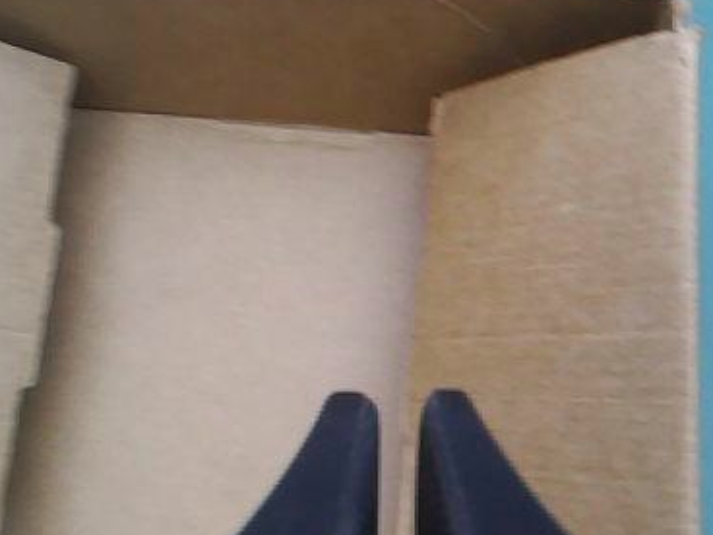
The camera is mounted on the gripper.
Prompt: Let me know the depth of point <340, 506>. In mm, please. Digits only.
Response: 91

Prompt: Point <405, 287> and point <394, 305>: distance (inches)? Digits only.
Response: 0.3

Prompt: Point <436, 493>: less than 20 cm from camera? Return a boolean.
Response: true

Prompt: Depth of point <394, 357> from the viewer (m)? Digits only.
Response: 0.344

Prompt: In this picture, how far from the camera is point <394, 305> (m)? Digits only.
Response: 0.347

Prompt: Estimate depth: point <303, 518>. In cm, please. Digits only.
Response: 8.9

